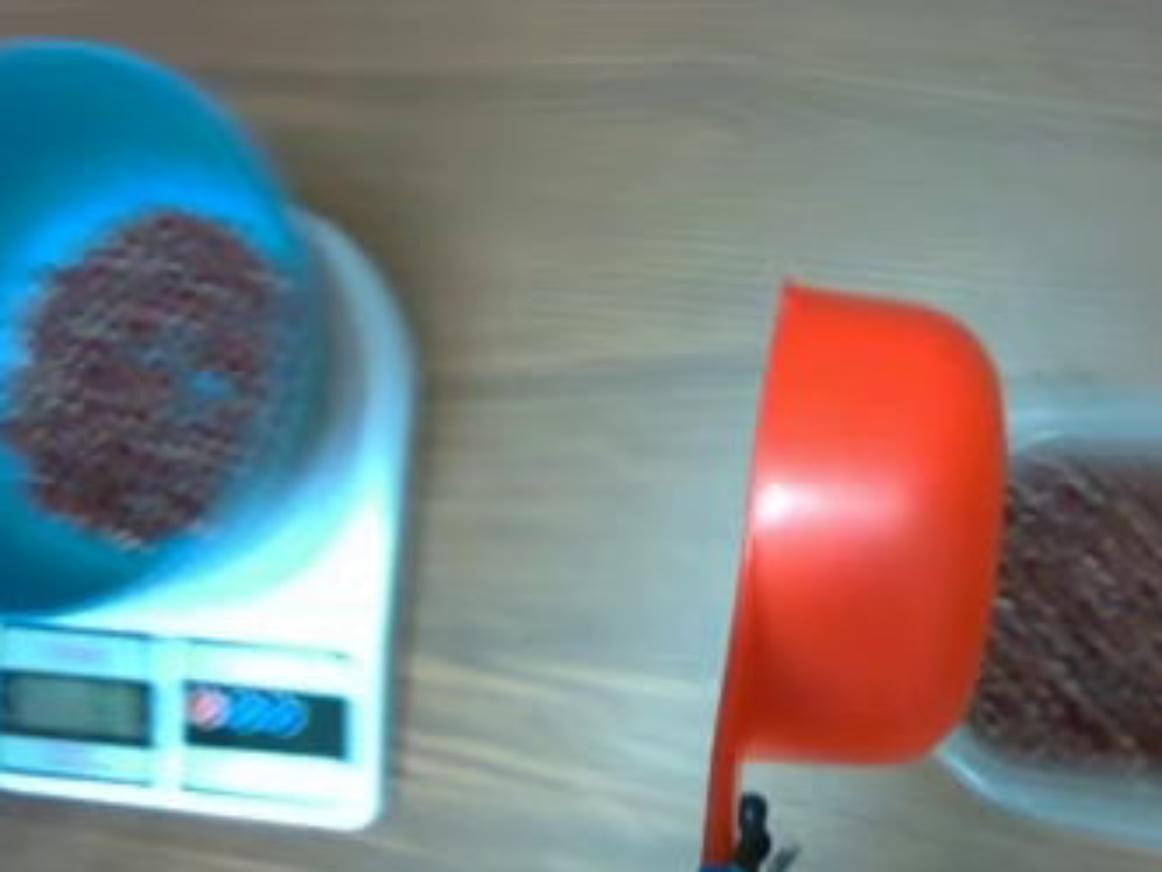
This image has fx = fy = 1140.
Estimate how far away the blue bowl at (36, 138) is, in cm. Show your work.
Real size ≈ 16.8 cm
Opposite edges: (43, 43), (43, 614)
Size in the image = 614 - 43 = 571 px
Distance from the camera = focal length × real size / size in the image = 1140 × 16.8 / 571 = 33.5 cm
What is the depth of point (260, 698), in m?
0.397
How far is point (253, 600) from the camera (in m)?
0.394
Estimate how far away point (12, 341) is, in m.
0.389
